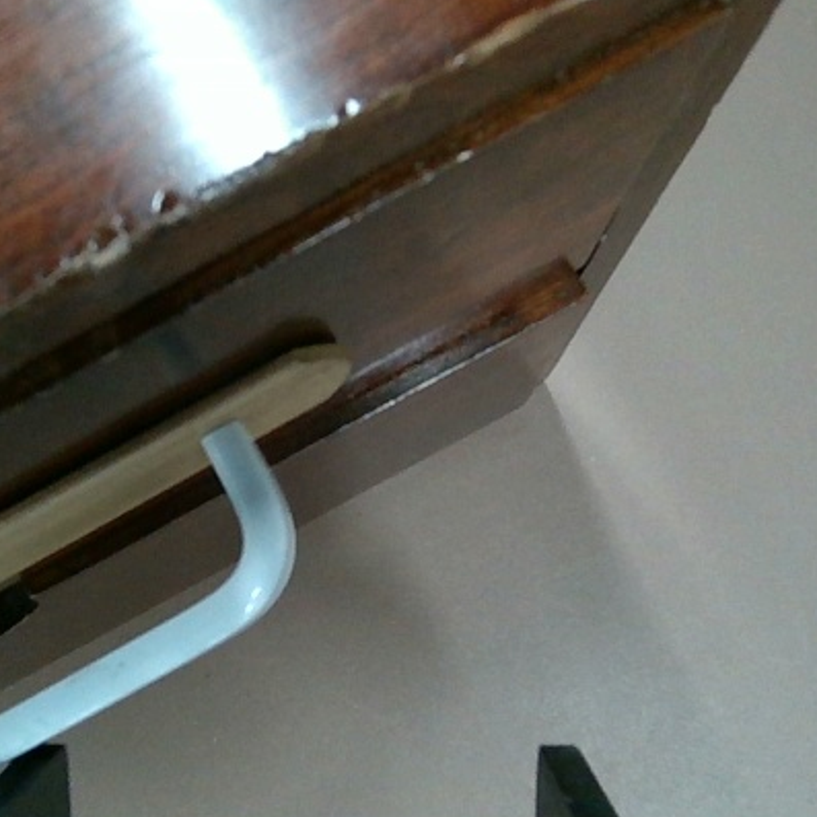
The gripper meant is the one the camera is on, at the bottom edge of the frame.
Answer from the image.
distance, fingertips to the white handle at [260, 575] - 6.3 cm
